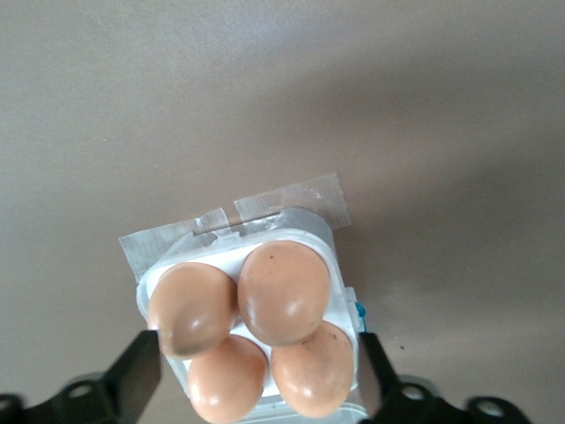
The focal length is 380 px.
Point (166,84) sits 18 cm from the camera.
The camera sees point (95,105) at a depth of 19 cm.
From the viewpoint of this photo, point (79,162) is 20 cm away.
